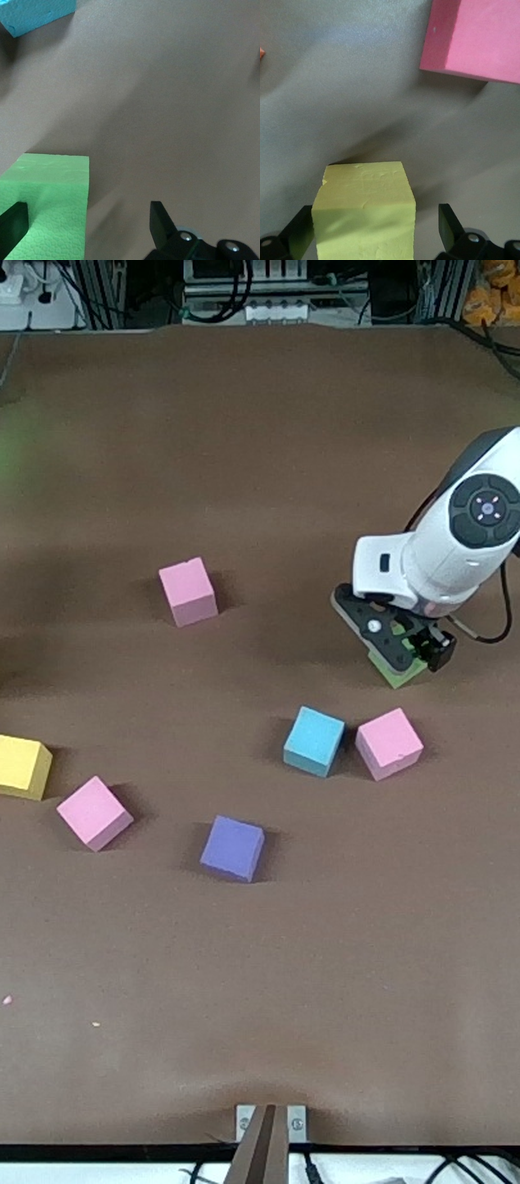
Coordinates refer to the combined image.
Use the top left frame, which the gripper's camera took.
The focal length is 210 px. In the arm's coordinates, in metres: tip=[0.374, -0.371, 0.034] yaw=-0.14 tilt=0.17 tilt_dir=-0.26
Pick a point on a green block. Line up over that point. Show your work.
Green block: pixel (49, 208)
Going straight down, the gripper lands at: (84, 190)
Error right in the image ~ -0.028 m
Error up in the image ~ 0.016 m (measured parallel to the ground, though from here the point appears below the landing spot)
Image right, in the arm's axes = (cos(yaw), sin(yaw)) = (cos(-0.14), sin(-0.14)) = (0.990, -0.140)
Image up, in the arm's axes = (-sin(yaw), cos(yaw)) = (0.140, 0.990)
Move = error right * image right + error up * image up = -0.028 * (0.990, -0.140) + 0.016 * (0.140, 0.990) = (-0.025, 0.020) m
Target = tip + move = (0.374, -0.371) + (-0.025, 0.020) = (0.349, -0.351) m
Distance to move = sqrt((-0.025)**2 + 0.020**2) = 0.032 m
Lined up before moving (within 0.02 m)? 0.032 >= 0.02, so no
